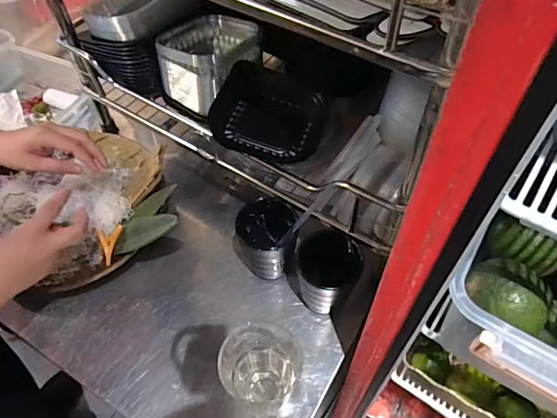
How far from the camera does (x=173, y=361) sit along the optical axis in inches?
22.27

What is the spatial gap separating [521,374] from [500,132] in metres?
0.277

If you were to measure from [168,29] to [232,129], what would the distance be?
8.07 inches

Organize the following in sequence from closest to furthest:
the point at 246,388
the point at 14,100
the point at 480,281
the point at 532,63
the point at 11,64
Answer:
the point at 532,63, the point at 480,281, the point at 246,388, the point at 14,100, the point at 11,64

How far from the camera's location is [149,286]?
0.622 meters

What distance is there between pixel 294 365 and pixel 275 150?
0.276m

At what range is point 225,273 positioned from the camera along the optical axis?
2.094 ft

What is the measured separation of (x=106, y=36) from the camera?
2.081ft

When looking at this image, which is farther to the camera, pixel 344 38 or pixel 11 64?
pixel 11 64

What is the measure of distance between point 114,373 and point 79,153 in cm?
28.6

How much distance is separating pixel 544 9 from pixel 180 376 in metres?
0.534

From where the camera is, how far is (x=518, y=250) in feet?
1.450

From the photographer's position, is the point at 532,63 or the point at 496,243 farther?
the point at 496,243

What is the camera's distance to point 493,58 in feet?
0.582

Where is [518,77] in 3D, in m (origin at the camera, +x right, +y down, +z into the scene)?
(0.098, -0.054, 0.178)

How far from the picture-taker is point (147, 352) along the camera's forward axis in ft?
1.886

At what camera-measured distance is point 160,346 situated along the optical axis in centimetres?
57.9

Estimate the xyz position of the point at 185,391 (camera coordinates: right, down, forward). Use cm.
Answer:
(-11.6, 22.7, 54.3)

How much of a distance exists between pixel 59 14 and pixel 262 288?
48.9cm

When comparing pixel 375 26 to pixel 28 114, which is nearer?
pixel 375 26

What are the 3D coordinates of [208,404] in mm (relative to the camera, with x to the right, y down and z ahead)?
(-85, 239, 532)

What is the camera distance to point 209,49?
2.126ft

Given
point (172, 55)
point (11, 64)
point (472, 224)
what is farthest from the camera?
point (11, 64)
